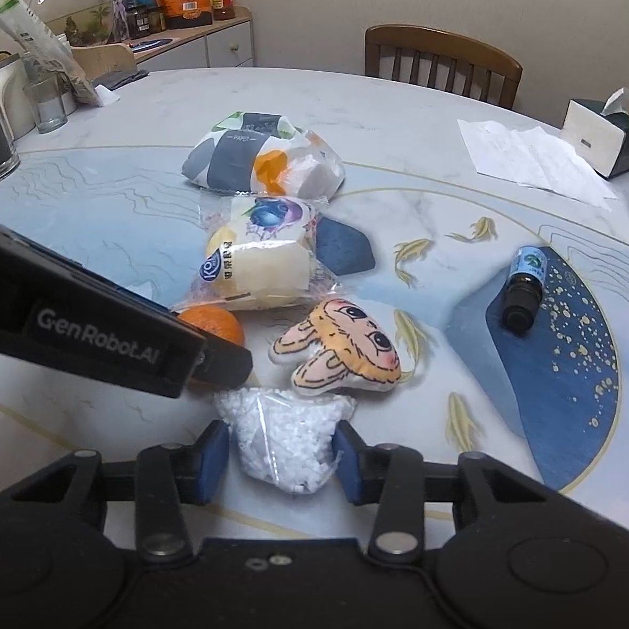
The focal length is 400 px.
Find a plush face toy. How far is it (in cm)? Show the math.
Position in the image: (343, 347)
Endpoints: (306, 318), (360, 389)
Span in pixels = sqrt((360 - 306)^2 + (389 - 318)^2) = 89 px
True span: about 3.9 cm
Distance = focal length * true span / span in pixels = 400 * 3.9 / 89 = 17.5 cm
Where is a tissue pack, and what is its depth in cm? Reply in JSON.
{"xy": [258, 155], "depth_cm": 25.1}
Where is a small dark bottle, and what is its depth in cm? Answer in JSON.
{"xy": [524, 288], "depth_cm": 19.5}
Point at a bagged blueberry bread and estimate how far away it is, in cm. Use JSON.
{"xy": [261, 256], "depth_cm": 18.2}
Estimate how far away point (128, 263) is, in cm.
24.7
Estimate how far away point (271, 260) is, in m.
0.18
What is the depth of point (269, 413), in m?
0.14
